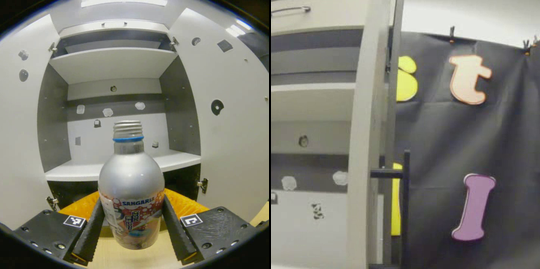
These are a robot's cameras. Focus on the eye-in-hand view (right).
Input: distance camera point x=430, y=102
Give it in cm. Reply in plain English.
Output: The camera sees point x=430, y=102 at a depth of 105.9 cm.
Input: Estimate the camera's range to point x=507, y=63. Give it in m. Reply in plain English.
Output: The camera sees point x=507, y=63 at a depth of 1.138 m.
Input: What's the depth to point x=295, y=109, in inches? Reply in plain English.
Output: Point x=295, y=109 appears at a camera distance of 23.7 in.
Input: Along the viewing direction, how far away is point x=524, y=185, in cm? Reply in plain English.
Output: Relative to the camera, point x=524, y=185 sits at a depth of 97.5 cm.
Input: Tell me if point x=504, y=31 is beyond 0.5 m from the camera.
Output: yes
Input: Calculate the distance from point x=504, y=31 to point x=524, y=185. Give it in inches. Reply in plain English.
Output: In the real scene, point x=504, y=31 and point x=524, y=185 are separated by 38.8 in, point to point.
